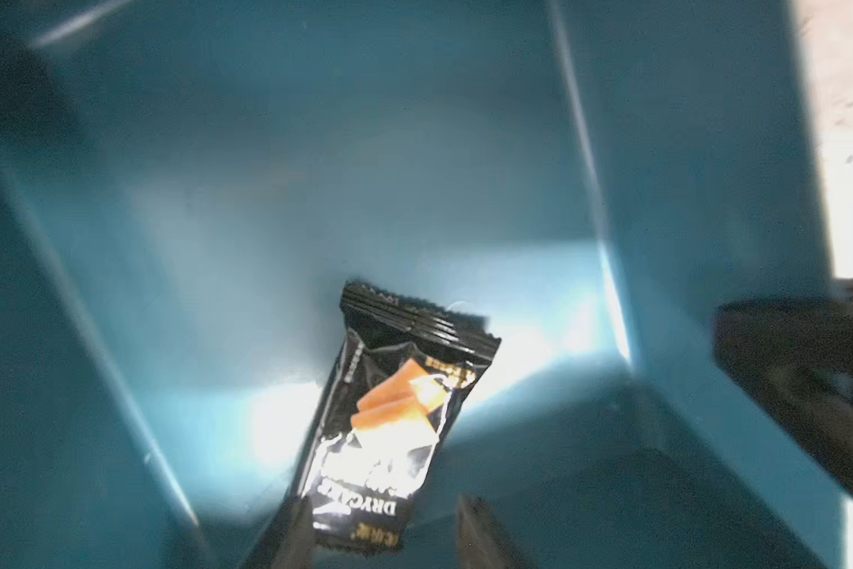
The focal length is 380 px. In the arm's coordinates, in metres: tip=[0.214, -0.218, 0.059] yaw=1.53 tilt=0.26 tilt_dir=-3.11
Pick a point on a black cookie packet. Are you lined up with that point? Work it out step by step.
Black cookie packet: at (415, 357)
Going straight down, the gripper lands at: (373, 415)
Error right in the picture ≈ 0.015 m
Error up in the picture ≈ 0.020 m
Picture right, in the arm's axes = (cos(yaw), sin(yaw)) = (cos(1.53), sin(1.53)) = (0.041, 0.999)
Picture up, in the arm's axes = (-sin(yaw), cos(yaw)) = (-0.999, 0.041)
Move = error right × picture right + error up × picture up = 0.015 × (0.041, 0.999) + 0.020 × (-0.999, 0.041) = (-0.019, 0.016) m
Goal = tip + move = (0.214, -0.218) + (-0.019, 0.016) = (0.195, -0.202) m
Distance to move = √((-0.019)² + 0.016²) = 0.025 m
Lined up (within 0.02 m)? 0.025 ≥ 0.02, so no
